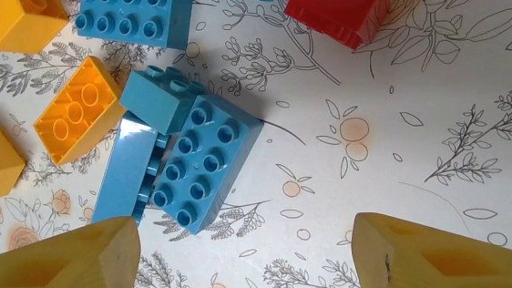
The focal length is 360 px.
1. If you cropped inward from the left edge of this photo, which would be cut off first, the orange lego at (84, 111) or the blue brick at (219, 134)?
The orange lego.
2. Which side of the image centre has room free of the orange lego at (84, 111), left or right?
Right.
